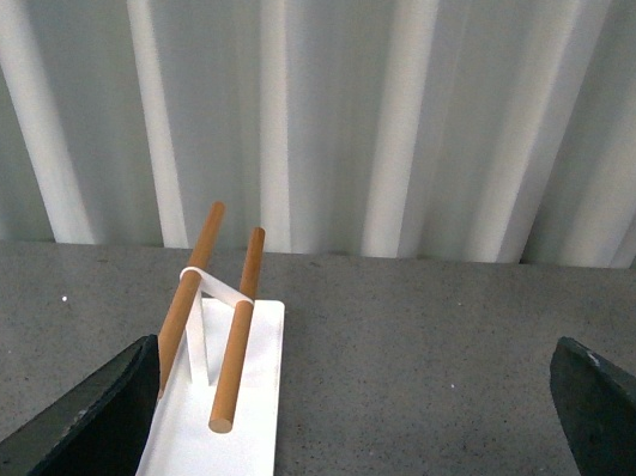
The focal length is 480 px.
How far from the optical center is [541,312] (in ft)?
1.94

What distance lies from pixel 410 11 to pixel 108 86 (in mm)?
367

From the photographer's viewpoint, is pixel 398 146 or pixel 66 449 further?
pixel 398 146

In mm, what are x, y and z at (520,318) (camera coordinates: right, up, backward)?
(245, -98, -578)

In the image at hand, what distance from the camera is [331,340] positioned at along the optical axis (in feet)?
1.71

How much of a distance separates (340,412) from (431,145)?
0.34 meters

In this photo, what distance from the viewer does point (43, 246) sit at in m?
0.65

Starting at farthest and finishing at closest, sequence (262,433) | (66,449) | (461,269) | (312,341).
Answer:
1. (461,269)
2. (312,341)
3. (262,433)
4. (66,449)

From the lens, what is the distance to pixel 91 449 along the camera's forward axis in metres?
0.07

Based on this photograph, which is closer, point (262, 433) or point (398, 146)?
point (262, 433)

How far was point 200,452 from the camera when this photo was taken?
390 millimetres

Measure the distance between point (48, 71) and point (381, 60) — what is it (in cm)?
38.0

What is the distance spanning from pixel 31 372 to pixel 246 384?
212mm

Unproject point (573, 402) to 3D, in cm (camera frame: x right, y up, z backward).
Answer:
(4.9, -3.2, -9.2)

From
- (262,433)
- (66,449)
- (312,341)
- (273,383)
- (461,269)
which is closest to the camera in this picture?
(66,449)

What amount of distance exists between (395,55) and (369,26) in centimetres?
4.3

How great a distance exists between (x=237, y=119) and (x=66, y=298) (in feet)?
0.99

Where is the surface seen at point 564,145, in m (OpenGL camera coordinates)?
(0.318, 0.119, -0.624)

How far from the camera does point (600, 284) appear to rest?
2.168 feet

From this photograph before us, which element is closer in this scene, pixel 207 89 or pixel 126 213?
pixel 207 89

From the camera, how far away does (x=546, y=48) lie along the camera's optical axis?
1.774ft

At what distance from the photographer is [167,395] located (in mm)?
440

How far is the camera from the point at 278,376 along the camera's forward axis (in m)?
0.47
